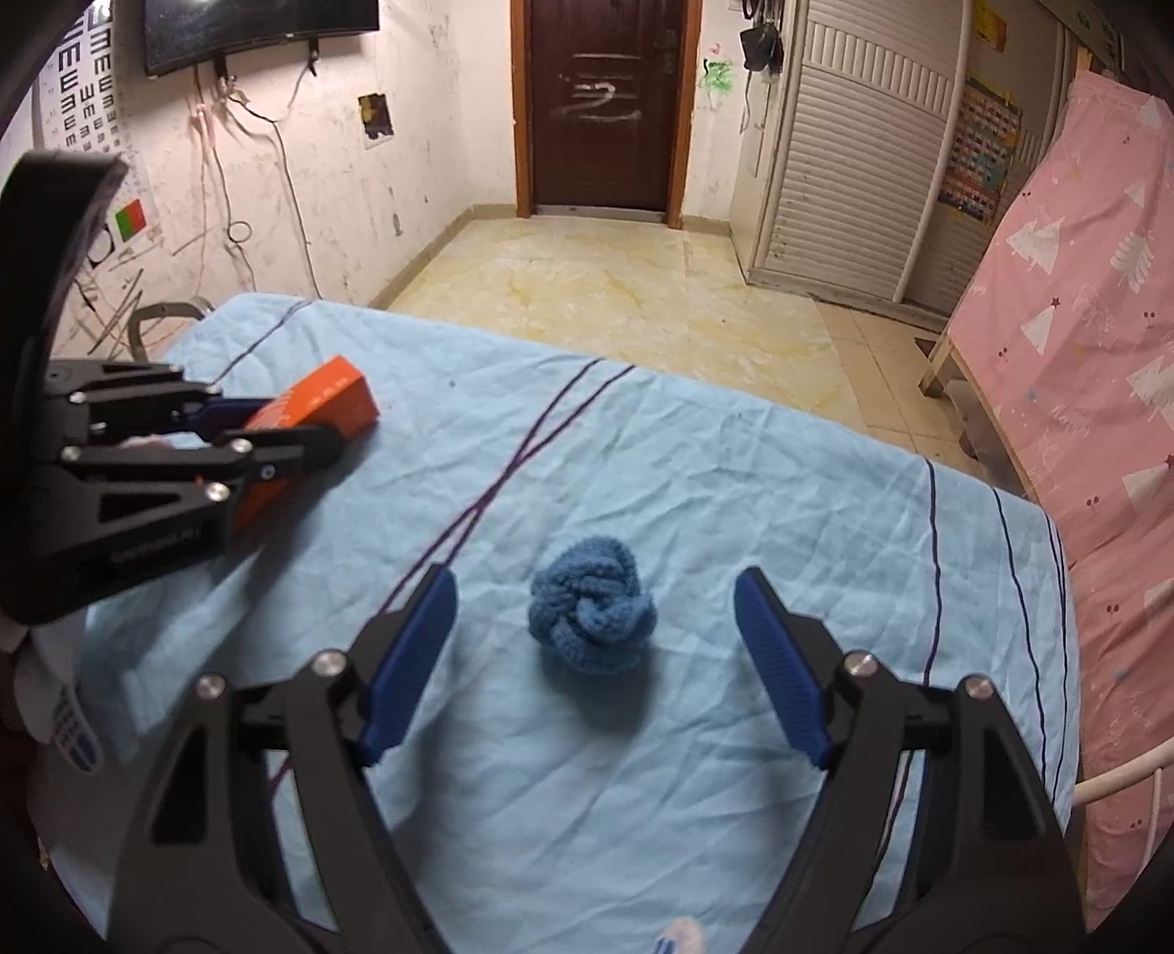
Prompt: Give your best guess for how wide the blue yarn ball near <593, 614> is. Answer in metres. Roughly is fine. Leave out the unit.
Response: 0.03

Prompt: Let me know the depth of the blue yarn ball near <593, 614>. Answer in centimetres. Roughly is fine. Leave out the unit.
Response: 10

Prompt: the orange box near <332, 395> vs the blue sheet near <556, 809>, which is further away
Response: orange box

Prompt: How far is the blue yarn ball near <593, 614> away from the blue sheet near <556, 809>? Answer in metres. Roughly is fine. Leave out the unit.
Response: 0.06

